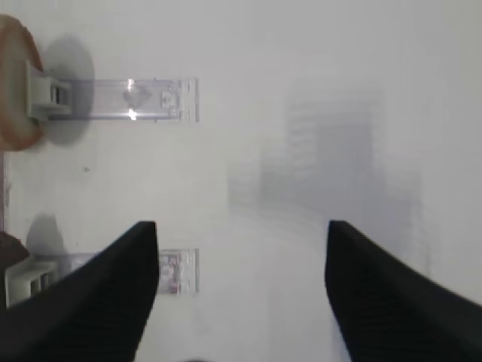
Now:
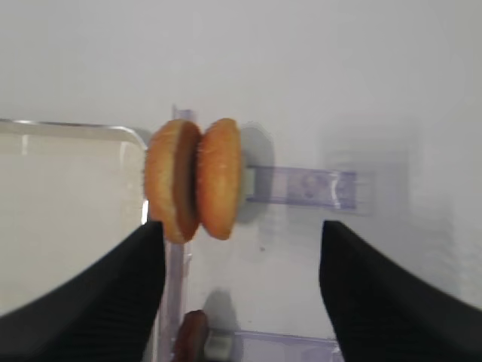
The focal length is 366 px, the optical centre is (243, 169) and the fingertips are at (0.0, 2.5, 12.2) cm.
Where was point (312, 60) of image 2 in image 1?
out of view
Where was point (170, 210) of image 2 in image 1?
out of view
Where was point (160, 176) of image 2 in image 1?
out of view
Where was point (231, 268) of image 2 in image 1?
[55, 191]
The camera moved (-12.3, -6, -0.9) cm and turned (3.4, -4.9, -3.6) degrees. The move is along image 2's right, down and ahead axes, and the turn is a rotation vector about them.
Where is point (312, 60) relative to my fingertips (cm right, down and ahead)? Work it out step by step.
In image 1: out of view, so can't triangulate
Estimated depth ≈ 33.6 cm
Right of the camera = (x - centre x) × depth / focal length = (312 - 243) × 33.6 / 366 = 6.3 cm
Down from the camera = (y - centre y) × depth / focal length = (60 - 169) × 33.6 / 366 = -10.0 cm
From the fingertips = (right, down, depth) - fingertips = (6.3, -10.0, 33.6) - (0.0, 2.5, 12.2) = (6.3, -12.5, 21.4) cm
Between the fingers? no
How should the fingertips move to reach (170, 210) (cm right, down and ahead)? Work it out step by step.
In image 1: out of view, so can't triangulate
Estimated depth ≈ 23.4 cm
Right of the camera = (x - centre x) × depth / focal length = (170 - 243) × 23.4 / 366 = -4.7 cm
Down from the camera = (y - centre y) × depth / focal length = (210 - 169) × 23.4 / 366 = 2.6 cm
From the fingertips = (right, down, depth) - fingertips = (-4.7, 2.6, 23.4) - (0.0, 2.5, 12.2) = (-4.7, 0.1, 11.2) cm
Between the fingers? no
